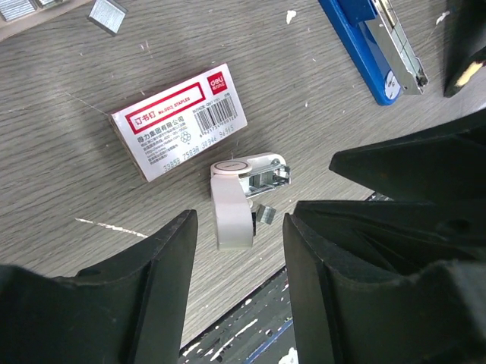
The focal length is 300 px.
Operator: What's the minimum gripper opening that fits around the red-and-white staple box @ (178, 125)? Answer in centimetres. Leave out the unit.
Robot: 4
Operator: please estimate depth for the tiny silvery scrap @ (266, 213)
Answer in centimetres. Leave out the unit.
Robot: 23
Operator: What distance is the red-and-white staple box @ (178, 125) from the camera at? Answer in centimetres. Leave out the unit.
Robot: 15
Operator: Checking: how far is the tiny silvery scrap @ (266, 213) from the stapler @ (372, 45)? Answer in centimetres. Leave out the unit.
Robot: 16
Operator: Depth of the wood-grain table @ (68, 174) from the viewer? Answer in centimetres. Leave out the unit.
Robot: 14
